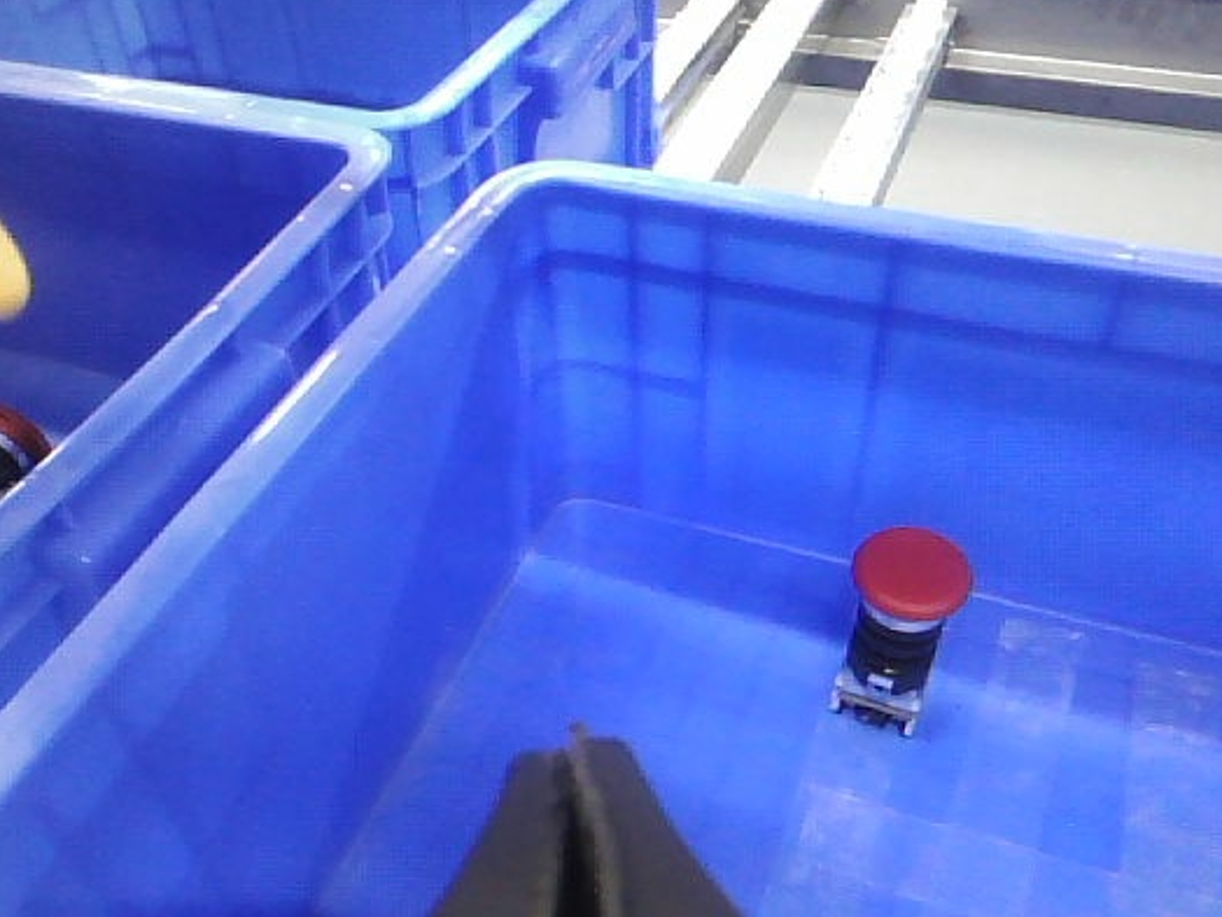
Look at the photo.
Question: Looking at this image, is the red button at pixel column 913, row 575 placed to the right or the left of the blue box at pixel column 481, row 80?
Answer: Right

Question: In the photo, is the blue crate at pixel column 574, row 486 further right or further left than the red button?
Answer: Left

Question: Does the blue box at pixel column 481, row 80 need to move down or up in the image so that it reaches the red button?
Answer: Down

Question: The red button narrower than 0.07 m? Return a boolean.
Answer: True

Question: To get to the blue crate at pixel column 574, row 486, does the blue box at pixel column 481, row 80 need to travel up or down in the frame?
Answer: Down

